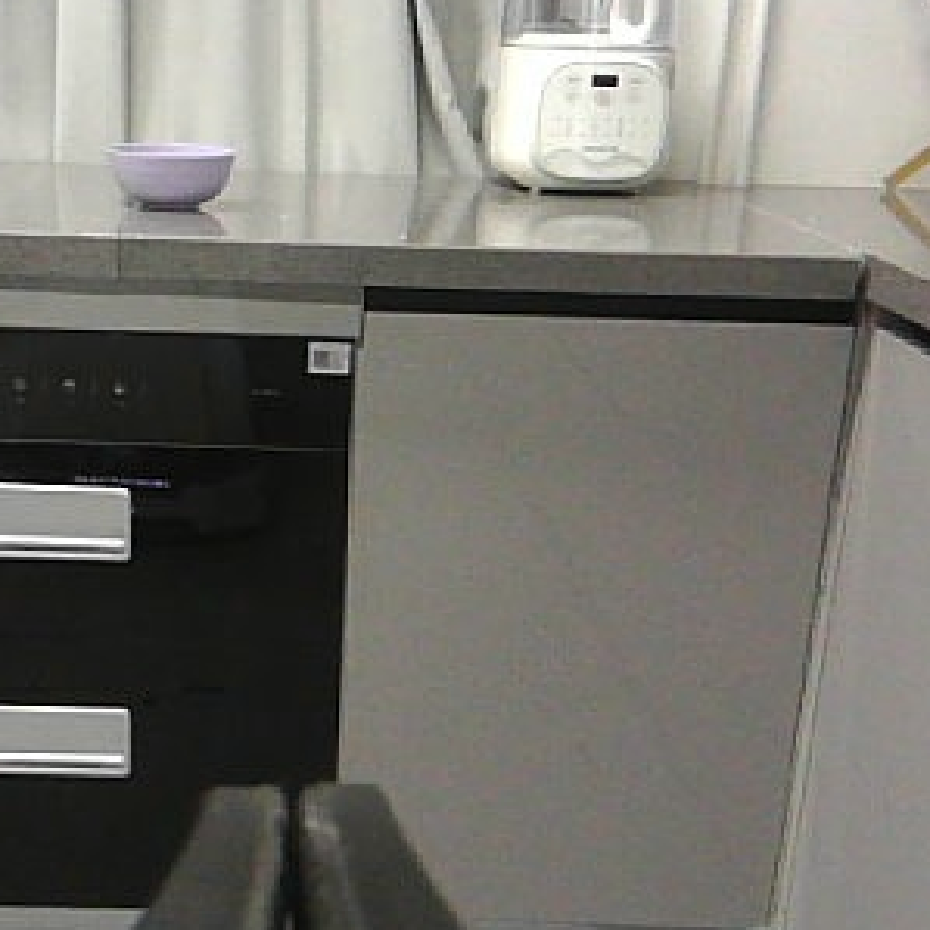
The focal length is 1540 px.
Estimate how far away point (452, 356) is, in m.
1.45
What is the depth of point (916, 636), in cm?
130.3
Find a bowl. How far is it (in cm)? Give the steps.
Position in the image: (169, 175)
Edges: (116, 175), (228, 175)
Apparent size = 228 - 116 = 112 px
Actual size ≈ 11.3 cm
Distance = focal length * actual size / apparent size = 1540 * 11.3 / 112 = 155.4 cm
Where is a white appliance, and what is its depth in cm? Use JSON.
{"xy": [580, 119], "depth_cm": 178.2}
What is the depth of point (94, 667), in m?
1.56
